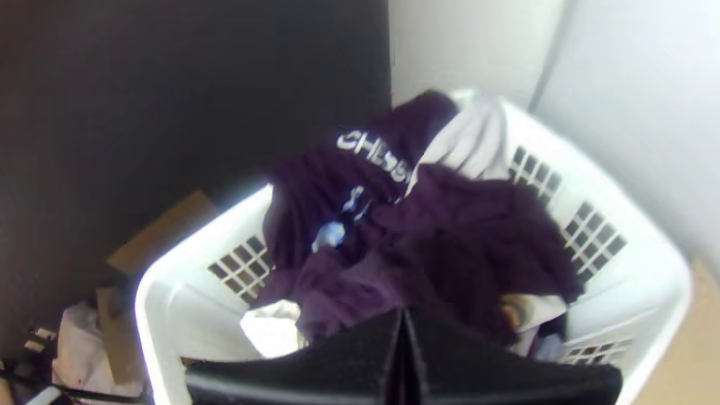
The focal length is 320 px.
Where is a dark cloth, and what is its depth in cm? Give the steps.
Pixel: (366, 158)
Edges: (331, 136), (377, 204)
Apparent span = √((377 - 331)² + (204 - 136)²) = 82 px
Physical span ≈ 11.0 cm
Distance from the camera = focal length × physical span / apparent span = 320 × 11.0 / 82 = 42.9 cm
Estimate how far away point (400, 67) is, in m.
0.970
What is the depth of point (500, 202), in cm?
42.8
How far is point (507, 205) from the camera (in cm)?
43.1
